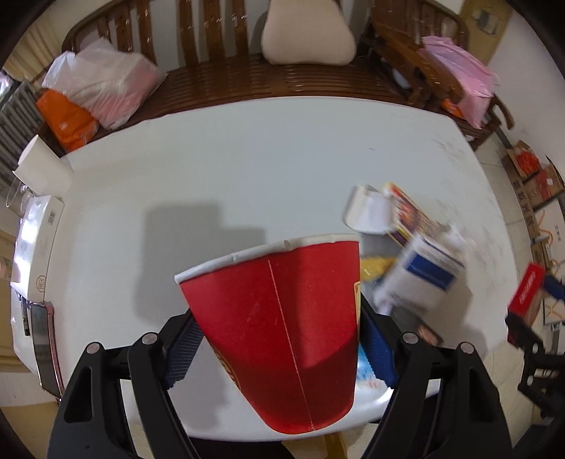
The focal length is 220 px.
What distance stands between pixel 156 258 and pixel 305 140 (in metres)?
0.24

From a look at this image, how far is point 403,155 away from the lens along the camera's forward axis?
0.27 m

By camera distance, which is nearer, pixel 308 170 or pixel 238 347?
pixel 238 347

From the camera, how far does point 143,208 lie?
0.24 m

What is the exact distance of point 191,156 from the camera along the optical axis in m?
0.26

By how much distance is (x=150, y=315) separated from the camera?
196mm

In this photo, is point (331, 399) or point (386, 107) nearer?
point (331, 399)

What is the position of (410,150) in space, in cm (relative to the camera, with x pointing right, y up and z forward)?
(20.6, 13.8, 27.7)

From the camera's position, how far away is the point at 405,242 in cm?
19.0

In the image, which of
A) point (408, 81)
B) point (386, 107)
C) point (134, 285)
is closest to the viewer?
point (134, 285)

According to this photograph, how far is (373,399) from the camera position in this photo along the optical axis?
0.560 feet

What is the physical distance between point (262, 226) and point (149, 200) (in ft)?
0.51

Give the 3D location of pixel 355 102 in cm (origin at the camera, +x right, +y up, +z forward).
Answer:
(13.1, 23.8, 31.0)

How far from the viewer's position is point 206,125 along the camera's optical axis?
284mm

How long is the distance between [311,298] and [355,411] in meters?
0.20

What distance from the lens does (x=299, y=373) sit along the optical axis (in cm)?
7.0

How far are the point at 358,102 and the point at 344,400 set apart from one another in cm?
40.5

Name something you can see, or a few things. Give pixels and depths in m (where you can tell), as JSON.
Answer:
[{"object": "white table", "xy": [247, 159], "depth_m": 0.261}, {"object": "red paper cup", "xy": [282, 328], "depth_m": 0.069}, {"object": "beige cushion", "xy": [307, 35]}, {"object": "white box", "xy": [38, 243]}, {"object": "wooden bench", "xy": [247, 77], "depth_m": 0.676}]
